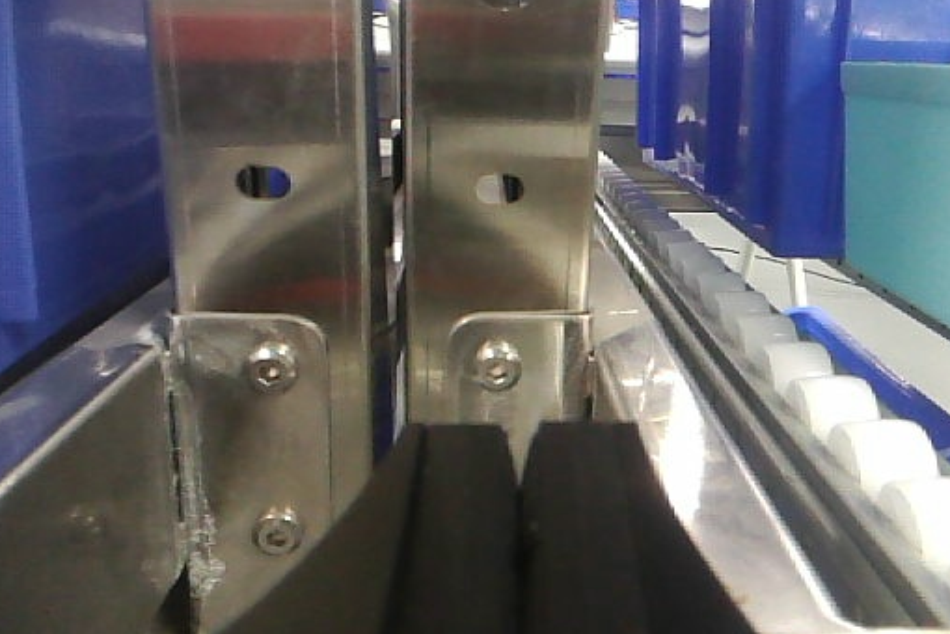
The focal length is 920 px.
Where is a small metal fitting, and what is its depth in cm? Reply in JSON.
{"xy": [500, 368], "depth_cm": 24.4}
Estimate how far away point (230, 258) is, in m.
0.23
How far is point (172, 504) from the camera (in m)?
0.24
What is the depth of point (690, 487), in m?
0.18
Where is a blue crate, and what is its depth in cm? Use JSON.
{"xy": [45, 185], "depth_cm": 26.0}
